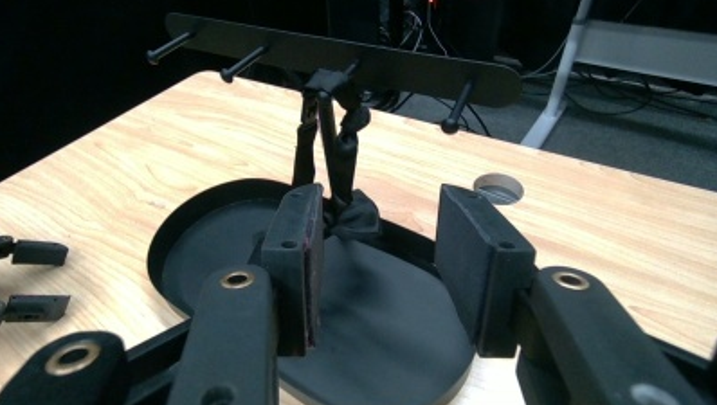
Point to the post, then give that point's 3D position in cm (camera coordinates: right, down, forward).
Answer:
[332, 141], at (-1.6, -3.8, 24.1)

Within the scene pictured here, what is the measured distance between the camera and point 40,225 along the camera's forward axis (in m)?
0.421

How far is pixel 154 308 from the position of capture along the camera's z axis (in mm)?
331

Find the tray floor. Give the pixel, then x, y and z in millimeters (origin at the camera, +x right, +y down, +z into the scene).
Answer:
(379,292), at (17, 74, 323)

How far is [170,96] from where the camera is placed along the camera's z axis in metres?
0.622

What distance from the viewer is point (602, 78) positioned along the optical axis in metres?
1.748

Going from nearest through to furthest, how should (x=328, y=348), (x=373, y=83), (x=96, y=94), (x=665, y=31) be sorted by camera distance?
(x=373, y=83) → (x=328, y=348) → (x=96, y=94) → (x=665, y=31)

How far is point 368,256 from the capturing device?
0.352m

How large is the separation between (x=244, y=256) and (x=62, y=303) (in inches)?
6.03

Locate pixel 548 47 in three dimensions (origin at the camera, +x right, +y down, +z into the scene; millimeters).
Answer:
(835, -682, 1734)

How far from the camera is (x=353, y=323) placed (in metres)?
0.305

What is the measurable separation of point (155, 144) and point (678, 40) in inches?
59.93

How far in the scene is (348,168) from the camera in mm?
254

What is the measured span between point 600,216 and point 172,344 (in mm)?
398

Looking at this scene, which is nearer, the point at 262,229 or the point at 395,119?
the point at 262,229

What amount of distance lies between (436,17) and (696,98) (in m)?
1.119

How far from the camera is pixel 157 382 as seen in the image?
6.0cm

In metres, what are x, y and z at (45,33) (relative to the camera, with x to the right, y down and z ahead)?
(-0.740, -0.401, 0.902)

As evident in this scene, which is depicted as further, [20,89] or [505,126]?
[505,126]
